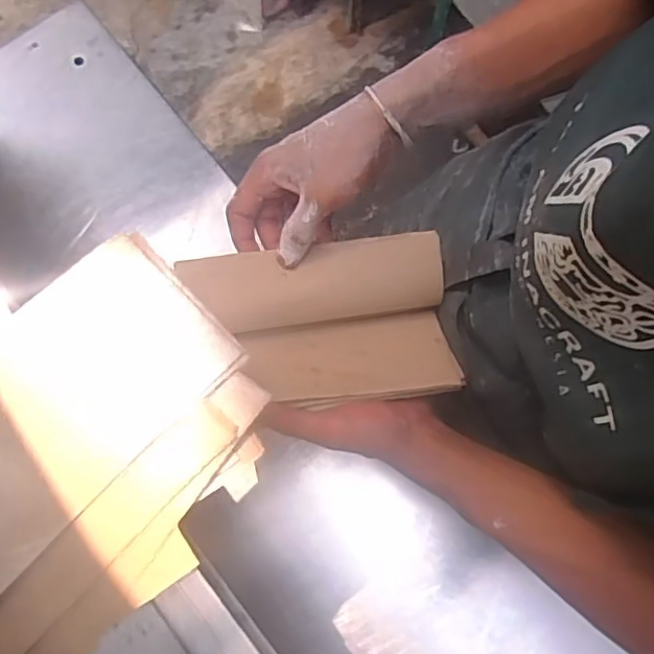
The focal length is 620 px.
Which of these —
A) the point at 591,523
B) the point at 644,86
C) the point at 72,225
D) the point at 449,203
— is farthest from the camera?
the point at 72,225

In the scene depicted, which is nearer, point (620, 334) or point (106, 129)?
point (620, 334)

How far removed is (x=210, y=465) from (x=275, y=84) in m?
1.271

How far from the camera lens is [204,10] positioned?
142.1 centimetres

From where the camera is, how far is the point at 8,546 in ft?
0.930

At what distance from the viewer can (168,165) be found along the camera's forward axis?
0.608 metres

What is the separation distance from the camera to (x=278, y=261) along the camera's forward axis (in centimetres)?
44.0

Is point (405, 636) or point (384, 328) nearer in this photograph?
point (384, 328)

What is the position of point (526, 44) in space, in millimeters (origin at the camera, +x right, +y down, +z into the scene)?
(127, -181, 398)

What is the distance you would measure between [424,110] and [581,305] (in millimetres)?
200

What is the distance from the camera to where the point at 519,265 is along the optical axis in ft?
1.029

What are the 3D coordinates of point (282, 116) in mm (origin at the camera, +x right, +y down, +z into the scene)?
(-99, -467, 1381)

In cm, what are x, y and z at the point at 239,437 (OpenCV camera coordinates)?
(-4.1, 5.2, 29.1)

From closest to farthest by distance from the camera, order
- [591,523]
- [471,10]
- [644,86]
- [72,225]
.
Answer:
[644,86], [591,523], [72,225], [471,10]

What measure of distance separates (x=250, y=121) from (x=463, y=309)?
1.068 metres

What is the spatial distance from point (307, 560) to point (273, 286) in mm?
250

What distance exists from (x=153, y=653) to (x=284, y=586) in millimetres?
246

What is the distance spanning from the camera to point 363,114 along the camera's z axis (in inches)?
15.60

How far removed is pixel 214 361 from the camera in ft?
0.960

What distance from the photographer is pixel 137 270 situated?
302 mm

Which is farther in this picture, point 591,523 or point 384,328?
point 384,328

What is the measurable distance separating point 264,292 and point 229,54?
1.151m

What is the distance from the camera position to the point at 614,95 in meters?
0.265
